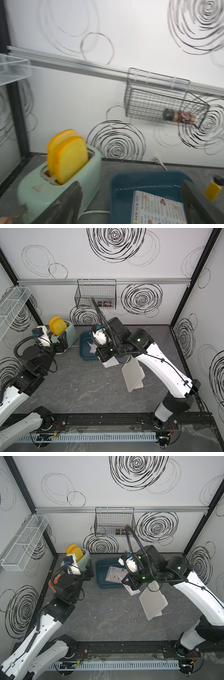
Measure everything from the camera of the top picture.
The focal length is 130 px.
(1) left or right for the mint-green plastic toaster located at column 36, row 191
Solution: left
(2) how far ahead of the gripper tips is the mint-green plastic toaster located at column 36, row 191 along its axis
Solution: 11.8 cm
